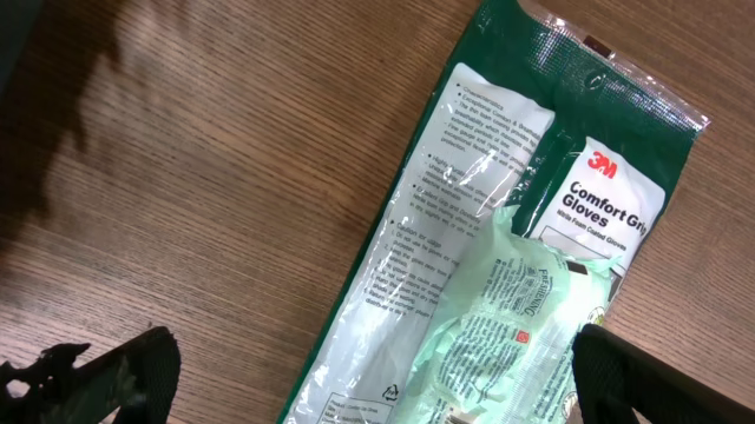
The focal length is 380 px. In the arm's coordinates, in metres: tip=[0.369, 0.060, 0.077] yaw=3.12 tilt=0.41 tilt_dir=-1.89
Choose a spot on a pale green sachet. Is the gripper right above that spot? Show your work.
Pale green sachet: pixel (525, 293)
Spot straight below the gripper: (352, 271)
Offset right in the image ≈ 0.065 m
Offset up in the image ≈ -0.001 m
Image right, in the arm's axes = (cos(yaw), sin(yaw)) = (cos(3.12), sin(3.12)) = (-1.000, 0.022)
Image up, in the arm's axes = (-sin(yaw), cos(yaw)) = (-0.022, -1.000)
Move = offset right × image right + offset up × image up = 0.065 × (-1.000, 0.022) + (-0.001) × (-0.022, -1.000) = (-0.065, 0.002) m
Target = tip + move = (0.369, 0.060) + (-0.065, 0.002) = (0.304, 0.062) m
Length of the move = √((-0.065)² + 0.002²) = 0.065 m
Lined up (within 0.02 m)? 0.065 ≥ 0.02, so no
